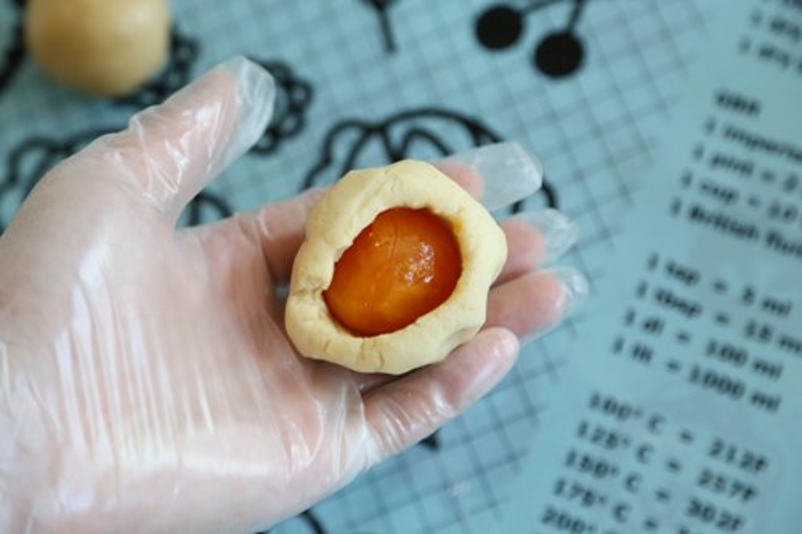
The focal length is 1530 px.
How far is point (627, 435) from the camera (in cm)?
38.9
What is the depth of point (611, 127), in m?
0.409
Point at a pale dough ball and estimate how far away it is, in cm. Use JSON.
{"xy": [342, 234], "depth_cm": 33.1}
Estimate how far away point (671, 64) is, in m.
0.412
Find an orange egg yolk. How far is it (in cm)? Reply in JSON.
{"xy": [395, 271], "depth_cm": 32.9}
